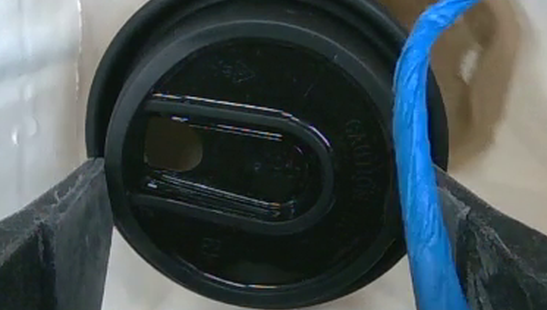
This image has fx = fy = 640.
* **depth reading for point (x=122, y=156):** 14 cm
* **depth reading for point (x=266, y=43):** 13 cm
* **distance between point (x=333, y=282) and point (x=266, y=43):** 6 cm
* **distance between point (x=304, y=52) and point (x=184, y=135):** 3 cm
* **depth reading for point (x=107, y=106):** 15 cm
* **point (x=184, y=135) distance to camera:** 14 cm
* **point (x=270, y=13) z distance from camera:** 13 cm
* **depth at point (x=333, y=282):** 15 cm
